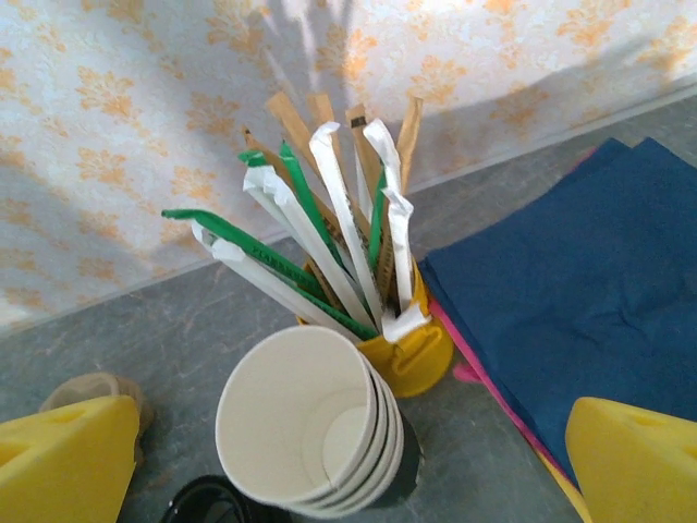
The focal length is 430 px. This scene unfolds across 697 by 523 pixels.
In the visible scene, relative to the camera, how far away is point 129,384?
0.416 metres

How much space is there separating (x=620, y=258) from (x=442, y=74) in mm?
234

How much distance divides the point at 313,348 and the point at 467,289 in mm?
118

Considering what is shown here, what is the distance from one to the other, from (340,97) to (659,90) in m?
0.334

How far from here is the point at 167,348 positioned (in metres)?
0.498

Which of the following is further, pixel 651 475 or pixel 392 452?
pixel 392 452

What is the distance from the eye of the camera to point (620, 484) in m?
0.076

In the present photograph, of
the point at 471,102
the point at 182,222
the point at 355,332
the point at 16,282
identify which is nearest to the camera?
the point at 355,332

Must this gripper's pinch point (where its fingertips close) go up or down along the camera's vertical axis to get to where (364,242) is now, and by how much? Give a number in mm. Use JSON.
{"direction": "up", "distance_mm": 46}

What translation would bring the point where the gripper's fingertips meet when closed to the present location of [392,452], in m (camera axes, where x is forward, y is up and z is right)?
(0.133, -0.069, 0.021)

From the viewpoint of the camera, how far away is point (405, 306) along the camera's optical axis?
278 mm

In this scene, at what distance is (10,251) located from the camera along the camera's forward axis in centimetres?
54.3

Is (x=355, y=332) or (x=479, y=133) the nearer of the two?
(x=355, y=332)

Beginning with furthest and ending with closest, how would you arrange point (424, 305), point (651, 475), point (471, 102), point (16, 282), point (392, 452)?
point (16, 282)
point (471, 102)
point (424, 305)
point (392, 452)
point (651, 475)

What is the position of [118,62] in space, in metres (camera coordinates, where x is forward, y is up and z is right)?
(0.369, 0.171, -0.205)

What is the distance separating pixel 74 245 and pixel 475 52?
1.729 ft

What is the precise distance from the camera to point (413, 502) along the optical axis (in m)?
0.312

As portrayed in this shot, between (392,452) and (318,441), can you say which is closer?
(392,452)

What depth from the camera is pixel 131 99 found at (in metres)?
0.397

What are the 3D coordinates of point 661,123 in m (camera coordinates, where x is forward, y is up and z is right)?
(0.407, 0.130, 0.298)

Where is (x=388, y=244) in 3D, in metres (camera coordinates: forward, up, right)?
(0.284, 0.009, 0.024)

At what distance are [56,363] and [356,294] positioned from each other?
47.9 cm

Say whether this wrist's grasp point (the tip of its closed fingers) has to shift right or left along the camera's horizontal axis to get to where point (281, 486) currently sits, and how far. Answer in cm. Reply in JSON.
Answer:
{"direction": "left", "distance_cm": 4.0}

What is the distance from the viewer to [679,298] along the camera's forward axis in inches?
10.12

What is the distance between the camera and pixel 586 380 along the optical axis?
250 mm

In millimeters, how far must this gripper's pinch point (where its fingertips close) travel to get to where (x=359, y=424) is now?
220

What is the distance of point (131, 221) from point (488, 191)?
421 millimetres
